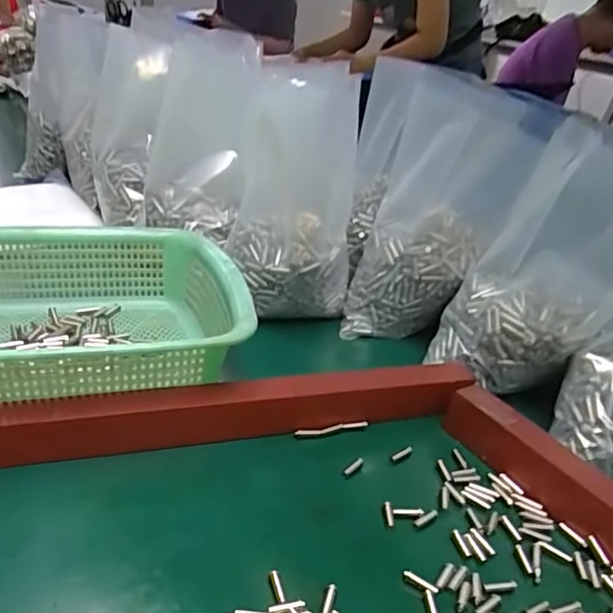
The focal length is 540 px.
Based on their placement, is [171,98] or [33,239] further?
[171,98]

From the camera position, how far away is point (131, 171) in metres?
0.697

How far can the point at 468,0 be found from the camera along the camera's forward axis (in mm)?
1627

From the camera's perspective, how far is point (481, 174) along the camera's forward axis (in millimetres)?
512

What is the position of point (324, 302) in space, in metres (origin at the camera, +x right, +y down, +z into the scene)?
(0.015, 0.001, 0.581)

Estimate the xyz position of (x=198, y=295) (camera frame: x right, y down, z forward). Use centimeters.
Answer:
(-11.0, -0.8, 54.1)

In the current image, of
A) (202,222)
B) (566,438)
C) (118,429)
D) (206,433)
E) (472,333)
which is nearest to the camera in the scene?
(118,429)

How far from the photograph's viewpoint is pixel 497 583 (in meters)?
0.325

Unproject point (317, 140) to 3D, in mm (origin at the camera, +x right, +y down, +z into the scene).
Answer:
(4, -159, 600)

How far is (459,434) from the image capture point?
17.60 inches

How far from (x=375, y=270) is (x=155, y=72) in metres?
0.405

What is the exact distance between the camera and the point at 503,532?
0.364 metres

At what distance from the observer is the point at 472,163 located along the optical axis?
1.658 feet

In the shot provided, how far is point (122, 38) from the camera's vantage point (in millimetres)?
689

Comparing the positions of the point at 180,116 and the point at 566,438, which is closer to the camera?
the point at 566,438

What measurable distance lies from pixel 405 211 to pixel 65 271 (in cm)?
33.1

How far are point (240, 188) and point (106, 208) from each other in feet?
0.635

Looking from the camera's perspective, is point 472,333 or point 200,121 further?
point 200,121

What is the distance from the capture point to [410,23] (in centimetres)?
164.6

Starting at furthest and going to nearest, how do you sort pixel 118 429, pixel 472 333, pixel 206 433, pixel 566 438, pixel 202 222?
1. pixel 202 222
2. pixel 472 333
3. pixel 566 438
4. pixel 206 433
5. pixel 118 429

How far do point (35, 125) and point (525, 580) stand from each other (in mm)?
866

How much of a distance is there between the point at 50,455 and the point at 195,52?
435mm

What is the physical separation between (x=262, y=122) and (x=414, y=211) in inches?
7.20
